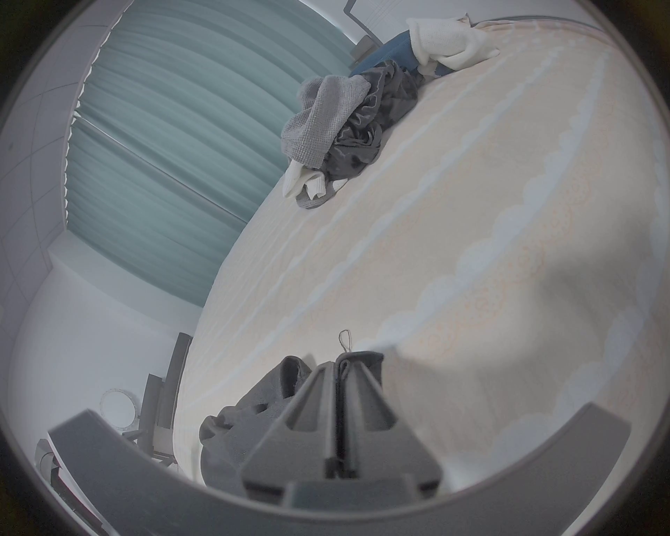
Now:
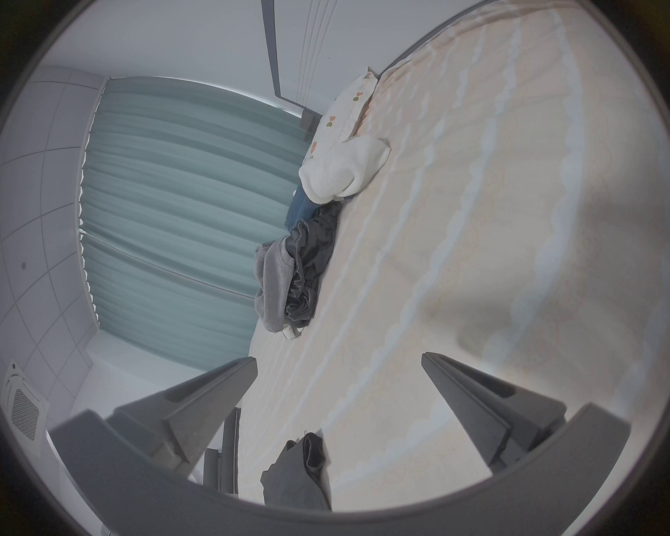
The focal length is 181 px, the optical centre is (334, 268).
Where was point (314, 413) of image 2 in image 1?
[393, 278]
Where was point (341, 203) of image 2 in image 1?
[427, 79]
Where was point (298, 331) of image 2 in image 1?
[335, 187]
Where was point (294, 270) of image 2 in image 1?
[367, 95]
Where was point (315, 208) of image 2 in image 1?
[404, 64]
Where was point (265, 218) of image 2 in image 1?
[279, 133]
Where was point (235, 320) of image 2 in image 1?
[211, 240]
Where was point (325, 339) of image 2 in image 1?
[419, 161]
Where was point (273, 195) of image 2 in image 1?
[297, 111]
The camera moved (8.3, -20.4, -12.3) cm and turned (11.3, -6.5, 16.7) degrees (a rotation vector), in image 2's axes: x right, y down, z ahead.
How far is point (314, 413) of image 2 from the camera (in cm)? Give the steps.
Same point in image 1: (393, 278)
Lens distortion: too large to triangulate
Depth ~ 22.9 cm
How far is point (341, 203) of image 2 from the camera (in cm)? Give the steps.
Same point in image 1: (427, 79)
Lens distortion: too large to triangulate
Depth ~ 40.7 cm
